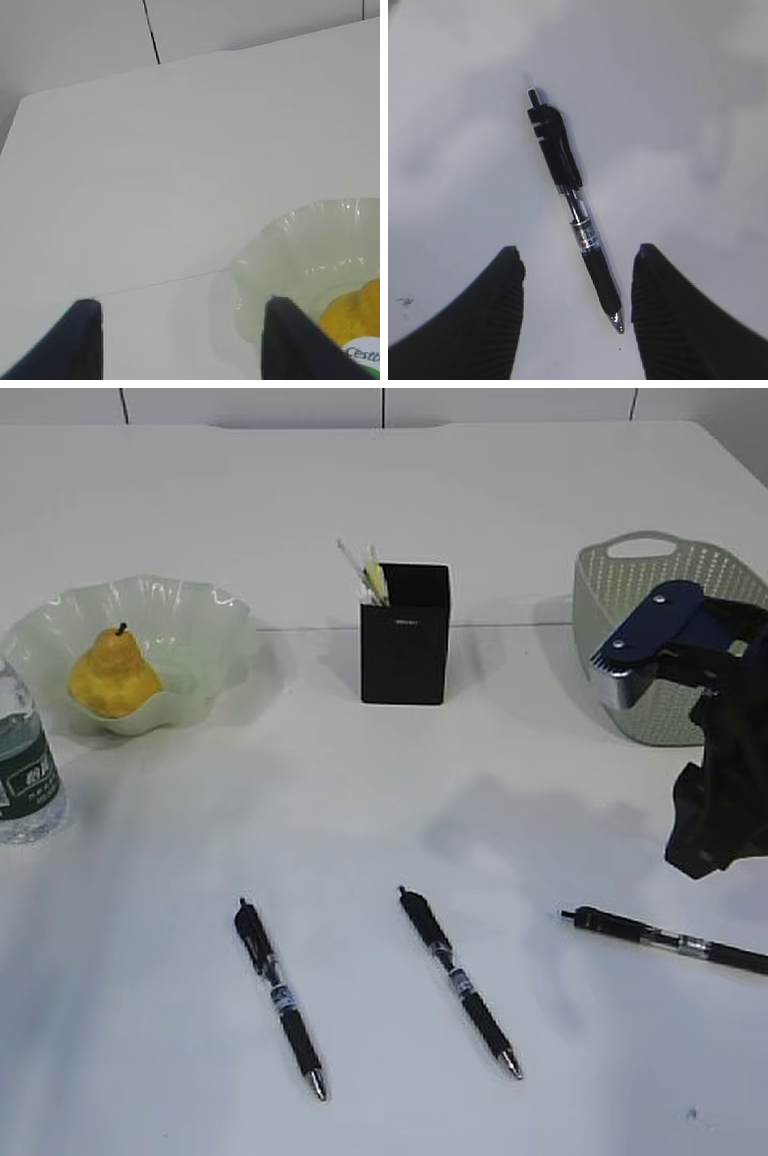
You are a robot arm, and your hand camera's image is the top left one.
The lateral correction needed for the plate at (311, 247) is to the right.
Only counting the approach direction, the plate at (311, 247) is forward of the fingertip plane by 0.365 m.
